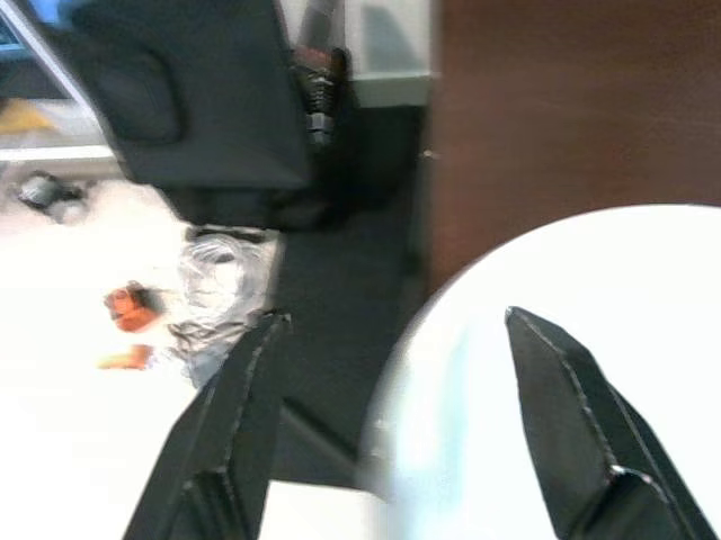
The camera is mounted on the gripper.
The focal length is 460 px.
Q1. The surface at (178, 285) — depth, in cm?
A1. Depth: 101.0 centimeters.

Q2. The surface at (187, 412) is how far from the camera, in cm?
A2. Its depth is about 7.8 centimeters.

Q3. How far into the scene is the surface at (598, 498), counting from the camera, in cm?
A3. 6.9 centimeters, roughly.

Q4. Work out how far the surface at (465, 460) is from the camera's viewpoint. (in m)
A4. I'd say 0.132 meters.

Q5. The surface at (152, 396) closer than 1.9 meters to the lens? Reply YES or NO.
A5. YES

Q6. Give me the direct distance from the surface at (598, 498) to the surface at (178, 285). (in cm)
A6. About 103.8 centimeters.

